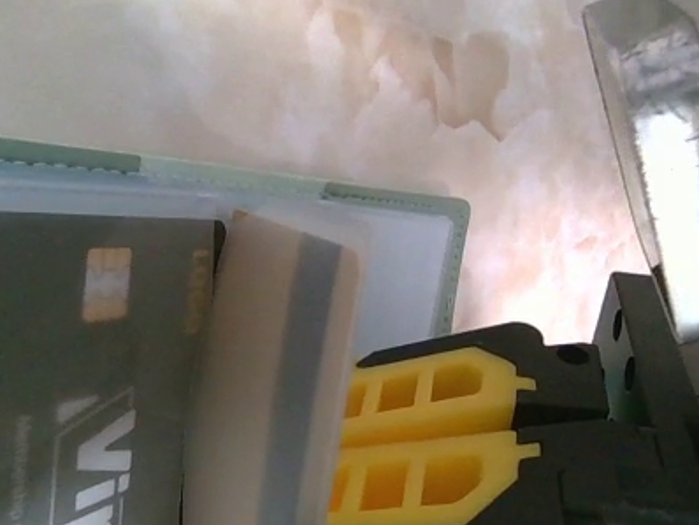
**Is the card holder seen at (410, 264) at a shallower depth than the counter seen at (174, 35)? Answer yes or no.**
No.

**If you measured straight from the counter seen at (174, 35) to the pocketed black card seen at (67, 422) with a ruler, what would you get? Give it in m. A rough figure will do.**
About 0.07 meters.

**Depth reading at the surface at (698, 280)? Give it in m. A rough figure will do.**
About 0.08 meters.

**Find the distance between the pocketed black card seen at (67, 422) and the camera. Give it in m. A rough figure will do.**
About 0.11 meters.

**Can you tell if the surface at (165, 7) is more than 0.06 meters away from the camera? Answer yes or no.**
Yes.

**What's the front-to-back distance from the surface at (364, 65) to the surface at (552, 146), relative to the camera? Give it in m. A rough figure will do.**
About 0.08 meters.

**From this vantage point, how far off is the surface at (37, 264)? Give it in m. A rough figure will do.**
About 0.10 meters.

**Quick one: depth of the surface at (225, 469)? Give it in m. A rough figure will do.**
About 0.11 meters.

